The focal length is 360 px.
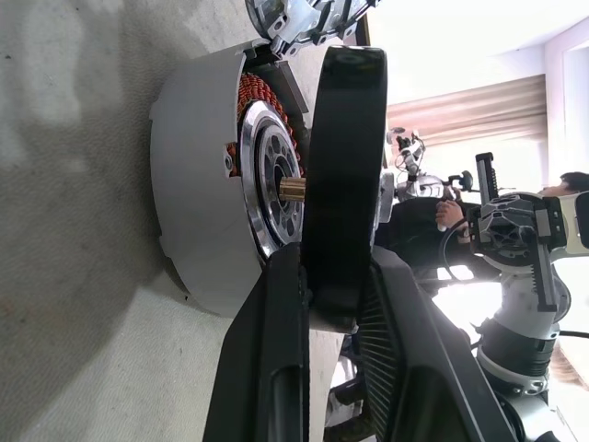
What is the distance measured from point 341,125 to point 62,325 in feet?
0.252

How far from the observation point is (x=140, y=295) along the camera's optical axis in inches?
4.07

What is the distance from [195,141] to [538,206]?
0.809 feet

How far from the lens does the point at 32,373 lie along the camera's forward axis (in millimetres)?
71

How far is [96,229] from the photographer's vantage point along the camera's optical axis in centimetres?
9.1

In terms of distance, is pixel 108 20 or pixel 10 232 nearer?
pixel 10 232

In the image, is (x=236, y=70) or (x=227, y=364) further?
(x=236, y=70)

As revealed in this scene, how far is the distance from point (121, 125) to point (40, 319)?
0.056 meters

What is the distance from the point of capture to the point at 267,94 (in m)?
0.136

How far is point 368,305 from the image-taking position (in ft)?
0.260

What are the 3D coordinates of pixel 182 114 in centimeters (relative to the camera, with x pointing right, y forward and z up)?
(-3.2, 9.9, 3.0)

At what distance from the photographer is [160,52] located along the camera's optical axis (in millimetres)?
123

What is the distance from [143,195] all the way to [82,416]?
59 millimetres

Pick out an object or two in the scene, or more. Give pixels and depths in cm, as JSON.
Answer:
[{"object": "housing", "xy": [198, 203], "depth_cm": 9.7}]

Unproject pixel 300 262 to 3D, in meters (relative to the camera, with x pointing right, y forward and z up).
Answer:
(0.001, 0.085, -0.009)

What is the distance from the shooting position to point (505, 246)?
26.3 cm

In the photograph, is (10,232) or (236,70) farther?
(236,70)

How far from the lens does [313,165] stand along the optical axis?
8.2cm
